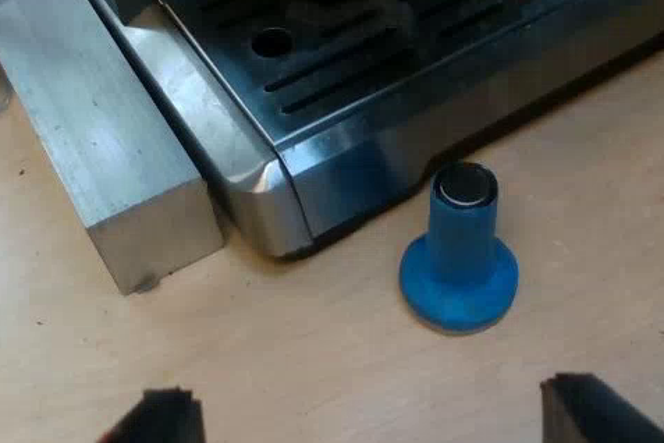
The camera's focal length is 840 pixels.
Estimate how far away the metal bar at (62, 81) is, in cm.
37.8
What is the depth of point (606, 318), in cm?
35.4
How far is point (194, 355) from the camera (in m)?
0.359
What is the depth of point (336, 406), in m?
0.341
